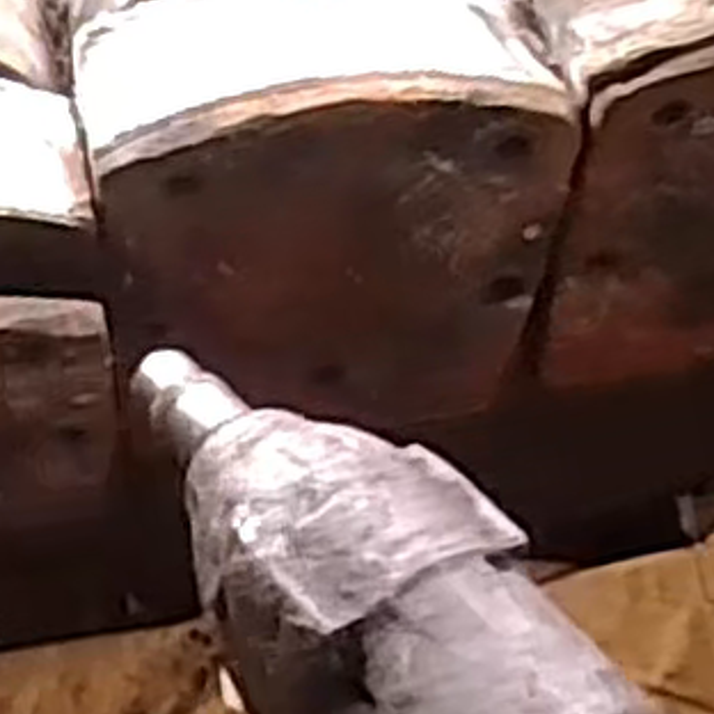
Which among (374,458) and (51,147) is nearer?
(374,458)

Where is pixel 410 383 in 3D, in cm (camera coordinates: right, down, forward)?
(2.0, 1.0, 58.6)

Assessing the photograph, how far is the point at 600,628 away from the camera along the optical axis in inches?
34.20

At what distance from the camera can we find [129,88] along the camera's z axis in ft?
1.56

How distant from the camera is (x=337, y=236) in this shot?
0.50 m

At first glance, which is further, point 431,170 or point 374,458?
point 431,170

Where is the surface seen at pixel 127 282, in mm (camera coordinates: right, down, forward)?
(-77, -25, 496)

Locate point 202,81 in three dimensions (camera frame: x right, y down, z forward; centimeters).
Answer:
(-4.9, -8.7, 46.7)

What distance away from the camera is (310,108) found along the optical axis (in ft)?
1.49

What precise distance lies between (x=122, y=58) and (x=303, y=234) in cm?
8.3

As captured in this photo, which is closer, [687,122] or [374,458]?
[374,458]

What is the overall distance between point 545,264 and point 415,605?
0.824 feet

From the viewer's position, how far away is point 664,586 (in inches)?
34.32

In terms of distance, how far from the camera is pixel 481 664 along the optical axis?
0.30 m

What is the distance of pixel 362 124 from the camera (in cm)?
46.5

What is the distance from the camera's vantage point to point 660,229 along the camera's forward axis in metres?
0.54

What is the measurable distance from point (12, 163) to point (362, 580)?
0.685 ft

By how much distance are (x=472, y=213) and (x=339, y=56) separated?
7.5cm

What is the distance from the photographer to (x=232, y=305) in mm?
510

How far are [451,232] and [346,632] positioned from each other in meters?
0.22

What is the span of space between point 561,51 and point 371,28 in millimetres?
69
